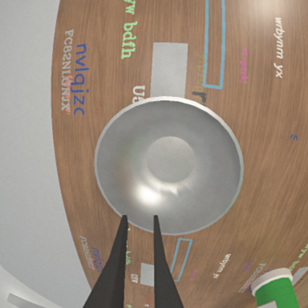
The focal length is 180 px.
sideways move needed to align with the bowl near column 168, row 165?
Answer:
Something like 2.7 cm to the right.
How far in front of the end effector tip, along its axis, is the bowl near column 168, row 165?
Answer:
9.2 cm ahead.
